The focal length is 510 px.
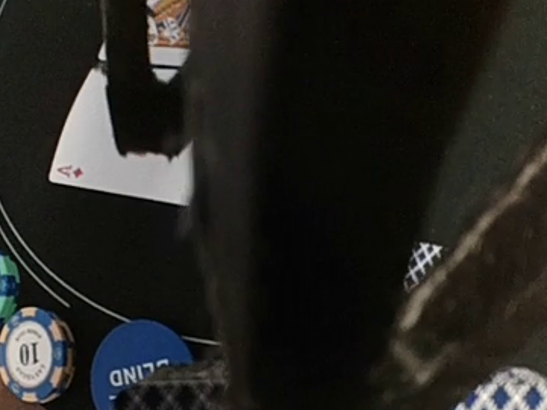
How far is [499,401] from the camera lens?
0.06 metres

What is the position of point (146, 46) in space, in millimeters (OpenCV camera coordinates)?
(-29, -36, 110)

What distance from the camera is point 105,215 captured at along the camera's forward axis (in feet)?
0.70

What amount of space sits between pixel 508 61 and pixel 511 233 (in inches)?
7.01

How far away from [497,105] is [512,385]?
0.492 ft

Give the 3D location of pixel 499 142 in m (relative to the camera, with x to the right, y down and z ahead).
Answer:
(0.084, -0.024, 0.177)

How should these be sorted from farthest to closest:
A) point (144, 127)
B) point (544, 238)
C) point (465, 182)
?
point (465, 182) → point (144, 127) → point (544, 238)

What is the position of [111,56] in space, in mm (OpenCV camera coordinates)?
(-36, -33, 107)

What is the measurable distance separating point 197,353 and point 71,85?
0.500ft

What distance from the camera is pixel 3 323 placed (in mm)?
209

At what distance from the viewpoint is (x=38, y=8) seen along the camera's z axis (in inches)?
10.99

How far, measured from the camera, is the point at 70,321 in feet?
0.67

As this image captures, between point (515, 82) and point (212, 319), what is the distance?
150 millimetres

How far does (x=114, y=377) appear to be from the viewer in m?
0.19

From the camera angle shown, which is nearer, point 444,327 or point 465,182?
point 444,327

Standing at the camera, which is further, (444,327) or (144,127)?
(144,127)

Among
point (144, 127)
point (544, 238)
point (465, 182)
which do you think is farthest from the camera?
point (465, 182)

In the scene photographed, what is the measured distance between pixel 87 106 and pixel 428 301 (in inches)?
9.10

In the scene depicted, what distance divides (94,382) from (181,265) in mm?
60

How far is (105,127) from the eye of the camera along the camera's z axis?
23.0cm

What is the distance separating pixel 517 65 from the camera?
18.4 cm

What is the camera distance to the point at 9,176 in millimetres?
240
